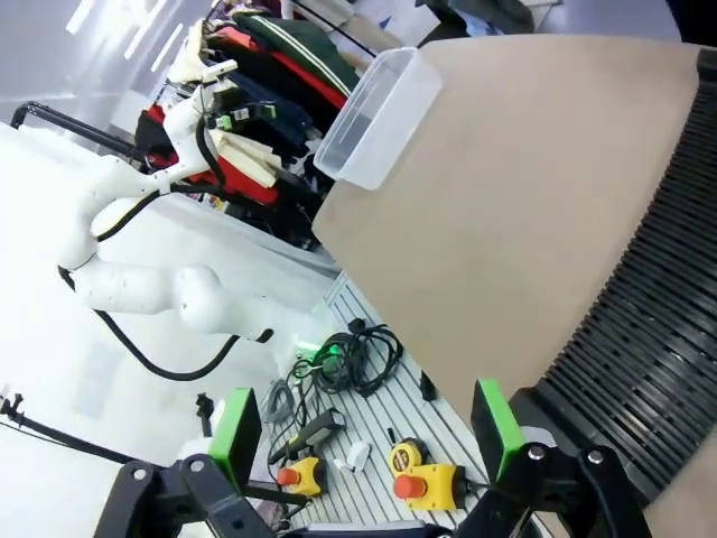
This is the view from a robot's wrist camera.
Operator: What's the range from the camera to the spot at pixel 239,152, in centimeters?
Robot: 184.5 centimeters
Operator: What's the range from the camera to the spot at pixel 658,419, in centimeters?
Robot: 25.9 centimeters
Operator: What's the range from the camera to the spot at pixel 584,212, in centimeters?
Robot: 42.0 centimeters
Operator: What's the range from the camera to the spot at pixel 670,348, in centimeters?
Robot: 27.4 centimeters
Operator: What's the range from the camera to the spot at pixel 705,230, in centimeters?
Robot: 27.5 centimeters
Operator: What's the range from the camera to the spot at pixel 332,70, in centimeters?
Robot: 167.6 centimeters
